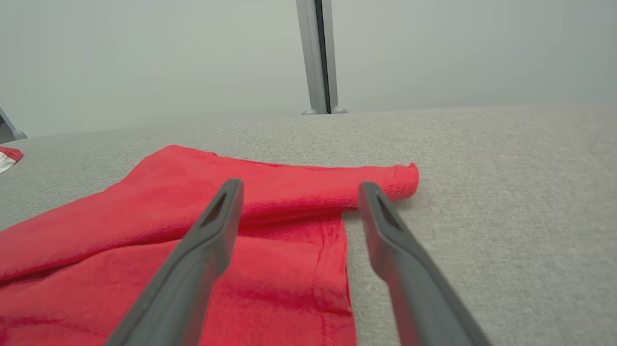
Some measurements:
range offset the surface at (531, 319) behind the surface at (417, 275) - 7.7 cm
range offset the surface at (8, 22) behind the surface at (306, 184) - 47.0 cm
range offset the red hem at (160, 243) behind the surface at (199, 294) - 12.2 cm
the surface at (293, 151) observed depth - 31.0 cm
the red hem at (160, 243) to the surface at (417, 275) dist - 17.4 cm
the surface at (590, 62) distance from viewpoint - 53.4 cm
